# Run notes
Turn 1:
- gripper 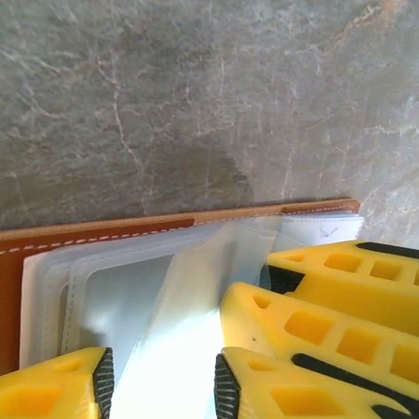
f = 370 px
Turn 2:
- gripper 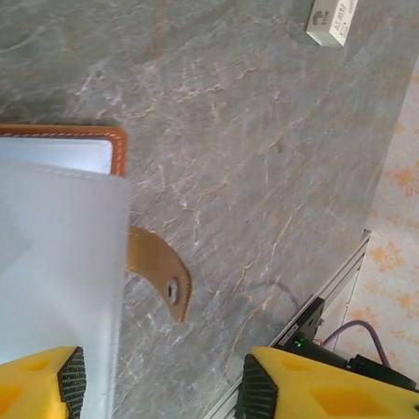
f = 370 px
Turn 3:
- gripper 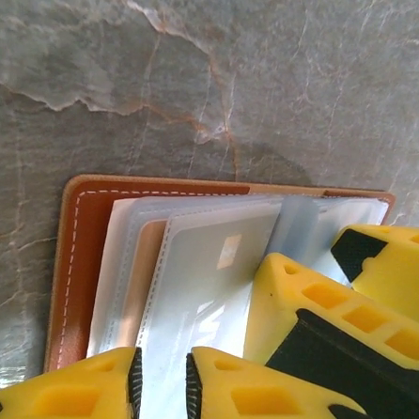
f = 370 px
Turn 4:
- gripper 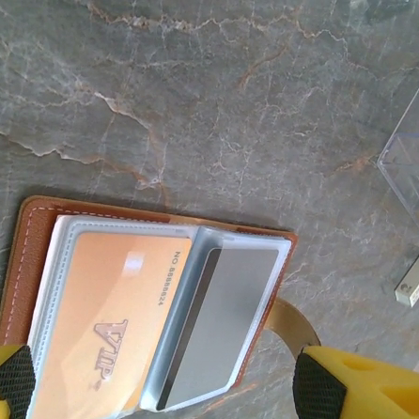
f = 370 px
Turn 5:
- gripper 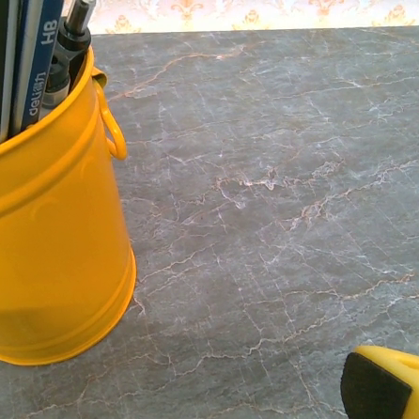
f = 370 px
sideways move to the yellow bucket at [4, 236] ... Left 4.5 centimetres
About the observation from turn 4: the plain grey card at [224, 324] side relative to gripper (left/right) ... Right
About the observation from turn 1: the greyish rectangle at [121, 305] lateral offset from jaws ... Left 1.2 centimetres
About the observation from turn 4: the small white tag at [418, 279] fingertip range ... 38.3 centimetres
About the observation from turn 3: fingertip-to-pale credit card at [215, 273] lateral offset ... Right 1.6 centimetres
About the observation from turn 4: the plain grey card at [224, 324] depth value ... 18.8 centimetres
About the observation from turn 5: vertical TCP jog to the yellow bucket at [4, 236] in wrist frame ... Up 2.4 centimetres
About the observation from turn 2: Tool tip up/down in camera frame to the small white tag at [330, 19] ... Up
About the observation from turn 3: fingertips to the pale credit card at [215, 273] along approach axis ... 2.9 centimetres
